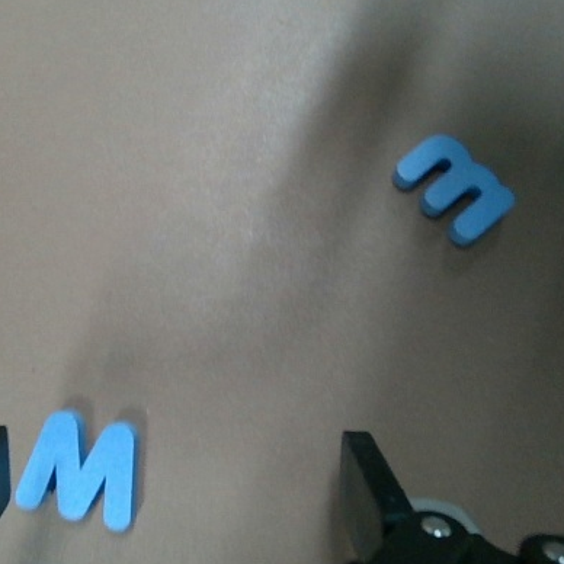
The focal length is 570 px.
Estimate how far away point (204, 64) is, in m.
0.22
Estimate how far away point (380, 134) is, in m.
0.21
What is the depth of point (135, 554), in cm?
17.8
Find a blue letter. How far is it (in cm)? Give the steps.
Location: (55, 465)
Edges: (32, 455), (134, 480)
Span in pixels = sqrt((134 - 32)^2 + (480 - 455)^2) = 105 px
Actual span ≈ 3.4 cm
Distance = focal length * actual span / span in pixels = 570 * 3.4 / 105 = 18.5 cm
